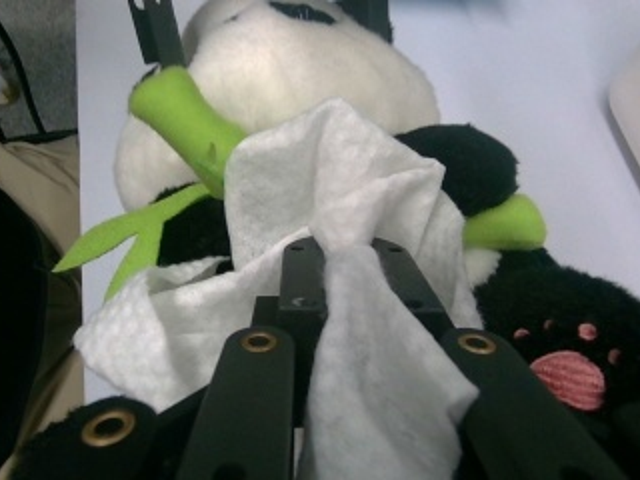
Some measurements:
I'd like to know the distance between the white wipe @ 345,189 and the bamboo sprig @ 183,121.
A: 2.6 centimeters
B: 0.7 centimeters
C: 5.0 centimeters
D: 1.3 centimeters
C
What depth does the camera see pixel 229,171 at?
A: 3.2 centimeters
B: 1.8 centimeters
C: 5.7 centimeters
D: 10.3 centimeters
D
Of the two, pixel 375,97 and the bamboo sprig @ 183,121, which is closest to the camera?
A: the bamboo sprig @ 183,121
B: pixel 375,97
A
